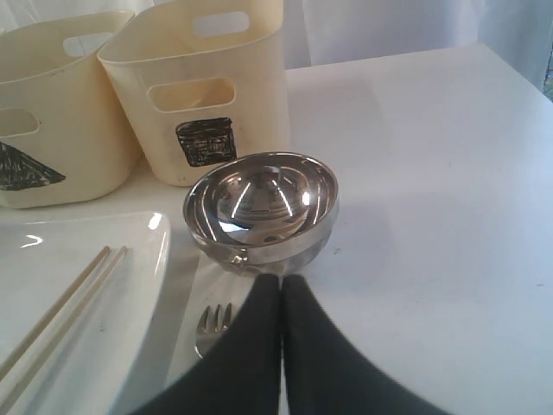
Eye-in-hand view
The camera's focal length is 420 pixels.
What's the distance from my viewpoint to pixel (271, 42)? Measure in metres. Roughly is fine.
0.39
Which one is more in the foreground, pixel (250, 208) or pixel (275, 118)?
pixel (250, 208)
closer to camera: pixel (285, 136) or pixel (58, 323)?
pixel (58, 323)
Estimate the distance from the camera to pixel (373, 227). Measure in metres. Roughly is fine.
0.39
Is the separation between pixel (547, 165) and the camera under 0.2 metres?
no
From pixel (547, 165), how far is pixel (58, 323)? Measure in metres. Roughly is fine.
0.47
